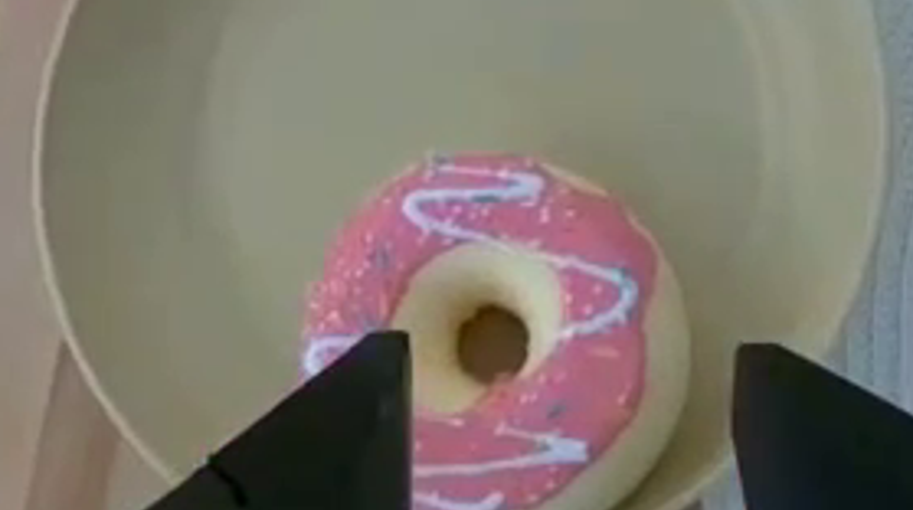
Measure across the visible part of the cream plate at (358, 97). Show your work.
True size: about 19.4 cm
Edge pixels: (70, 12), (870, 250)
Size in pixels = sqrt((870 - 70)^2 + (250 - 12)^2) = 835 px
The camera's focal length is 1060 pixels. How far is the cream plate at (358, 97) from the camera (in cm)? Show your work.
Distance = focal length * true size / size in pixels = 1060 * 19.4 / 835 = 24.6 cm
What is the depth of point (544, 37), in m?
0.257
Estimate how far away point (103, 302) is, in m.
0.249
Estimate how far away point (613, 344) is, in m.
0.207
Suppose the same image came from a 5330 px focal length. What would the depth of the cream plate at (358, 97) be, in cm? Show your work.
Distance = focal length * true size / size in pixels = 5330 * 19.4 / 835 = 123.8 cm
